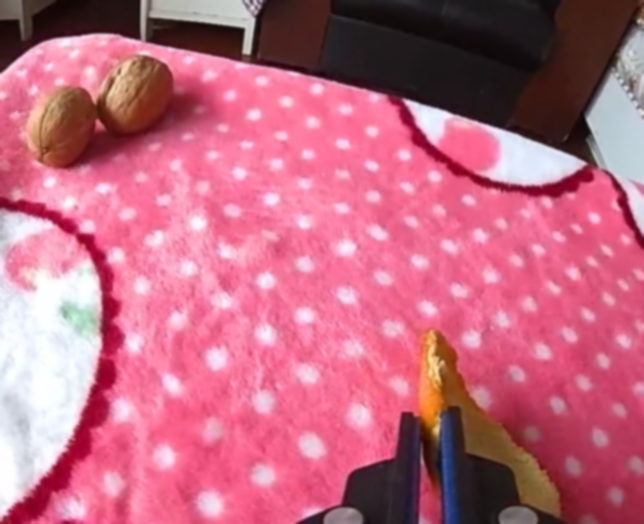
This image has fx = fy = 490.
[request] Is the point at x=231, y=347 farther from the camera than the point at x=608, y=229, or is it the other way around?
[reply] point at x=608, y=229
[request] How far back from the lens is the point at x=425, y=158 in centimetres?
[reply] 21.7
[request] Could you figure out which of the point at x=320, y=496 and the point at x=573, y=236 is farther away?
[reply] point at x=573, y=236
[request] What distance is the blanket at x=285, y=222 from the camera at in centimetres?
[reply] 18.4
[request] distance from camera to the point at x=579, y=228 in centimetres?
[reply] 20.8
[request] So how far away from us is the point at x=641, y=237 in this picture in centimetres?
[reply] 20.9
